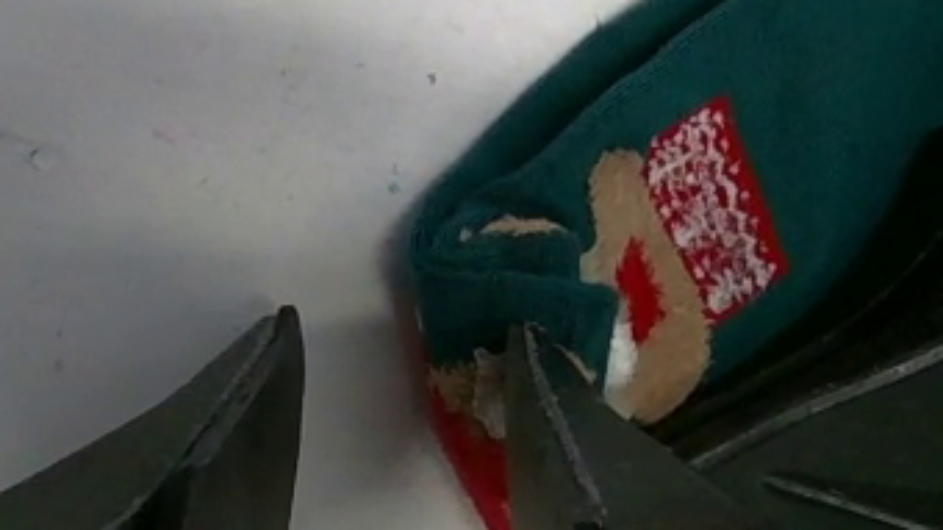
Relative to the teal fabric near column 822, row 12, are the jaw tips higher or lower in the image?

The jaw tips are lower in the image.

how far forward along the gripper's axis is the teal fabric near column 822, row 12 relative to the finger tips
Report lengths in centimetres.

In the pointing direction, the distance still to close between the jaws and the teal fabric near column 822, row 12 is 8.0 centimetres.

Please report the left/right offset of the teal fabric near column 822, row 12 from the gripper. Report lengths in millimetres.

The arm's lateral step to align the jaws with the teal fabric near column 822, row 12 is 76 millimetres right.

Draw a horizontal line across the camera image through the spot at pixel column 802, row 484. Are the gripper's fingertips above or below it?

In the camera image, the gripper's fingertips are above the spot at pixel column 802, row 484.

